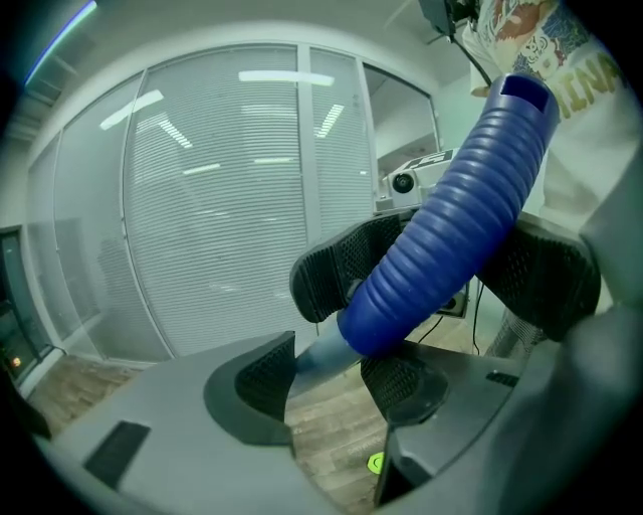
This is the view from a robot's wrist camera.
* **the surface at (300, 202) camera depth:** 89.2 cm
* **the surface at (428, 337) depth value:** 118.8 cm
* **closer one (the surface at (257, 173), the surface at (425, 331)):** the surface at (257, 173)
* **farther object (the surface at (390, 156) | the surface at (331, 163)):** the surface at (390, 156)
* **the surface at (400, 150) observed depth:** 234.5 cm
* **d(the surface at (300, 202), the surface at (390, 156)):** 292.8 cm
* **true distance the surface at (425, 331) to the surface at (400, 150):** 298.7 cm
